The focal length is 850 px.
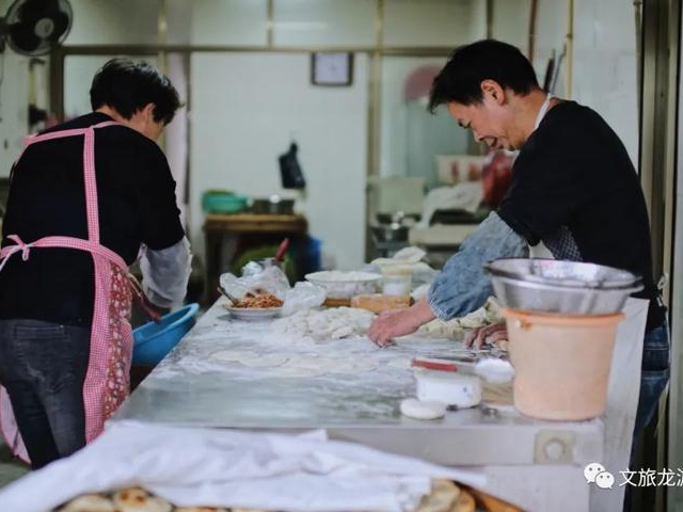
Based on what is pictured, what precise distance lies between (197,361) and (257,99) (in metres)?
6.06

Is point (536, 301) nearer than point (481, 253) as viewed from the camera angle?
Yes

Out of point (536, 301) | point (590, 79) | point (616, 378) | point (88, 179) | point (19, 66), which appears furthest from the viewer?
point (19, 66)

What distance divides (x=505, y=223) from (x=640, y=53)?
164 cm

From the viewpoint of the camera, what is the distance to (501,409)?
189 cm

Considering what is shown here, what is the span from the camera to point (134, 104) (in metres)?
2.86

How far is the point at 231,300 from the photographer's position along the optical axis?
3.26m

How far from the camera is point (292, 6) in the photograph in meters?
8.04

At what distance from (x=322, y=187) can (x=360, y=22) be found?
1.59 metres

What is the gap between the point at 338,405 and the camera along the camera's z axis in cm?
194

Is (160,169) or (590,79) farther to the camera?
(590,79)

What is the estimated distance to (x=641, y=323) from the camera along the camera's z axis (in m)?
2.24

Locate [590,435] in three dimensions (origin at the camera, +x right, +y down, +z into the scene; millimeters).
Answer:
(519, 375, 1776)

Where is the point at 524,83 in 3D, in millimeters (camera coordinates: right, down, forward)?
(518, -488, 2412)

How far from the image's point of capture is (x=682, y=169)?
10.3 ft

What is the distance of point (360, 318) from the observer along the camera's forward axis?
116 inches

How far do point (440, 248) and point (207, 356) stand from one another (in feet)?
14.5

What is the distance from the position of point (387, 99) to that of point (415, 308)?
19.2 feet

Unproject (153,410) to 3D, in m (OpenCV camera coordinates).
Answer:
(-0.42, 0.34, 1.90)

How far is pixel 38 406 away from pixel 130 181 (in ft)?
2.50

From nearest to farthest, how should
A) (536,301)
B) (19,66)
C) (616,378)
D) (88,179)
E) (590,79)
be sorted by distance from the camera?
(536,301) → (616,378) → (88,179) → (590,79) → (19,66)

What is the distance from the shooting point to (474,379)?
193 cm

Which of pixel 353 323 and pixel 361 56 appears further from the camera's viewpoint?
pixel 361 56
